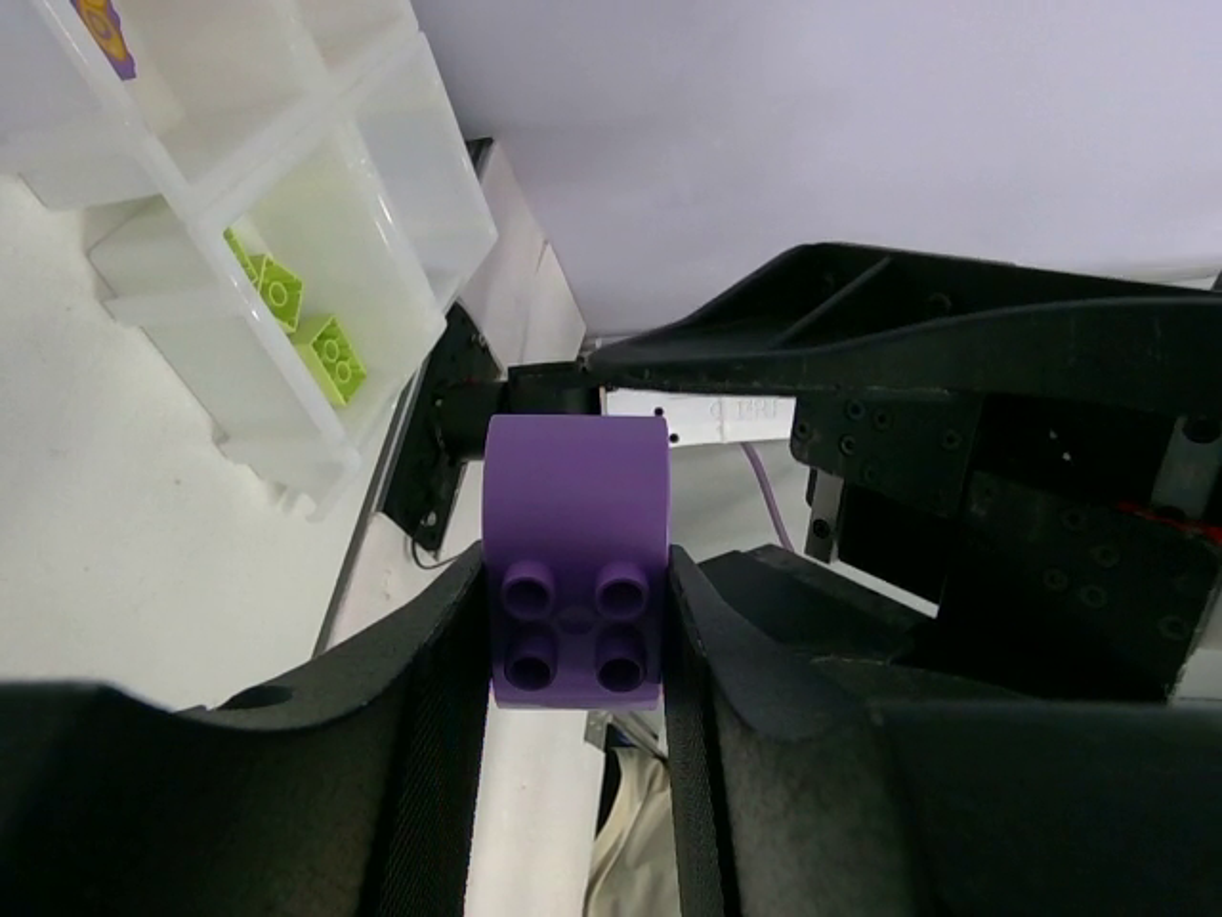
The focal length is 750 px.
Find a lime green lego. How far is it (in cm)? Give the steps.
Position in the image: (319, 342)
Endpoints: (307, 319), (352, 397)
Size in pixels = √((352 - 307)² + (397 - 319)²) = 90 px
Physical size ≈ 5.4 cm
Distance = focal length · physical size / size in pixels = 750 · 5.4 / 90 = 45.0 cm
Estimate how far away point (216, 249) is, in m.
0.300
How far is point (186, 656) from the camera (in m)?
0.370
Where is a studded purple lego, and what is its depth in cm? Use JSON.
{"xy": [575, 486], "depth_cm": 12.1}
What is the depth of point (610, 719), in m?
0.967
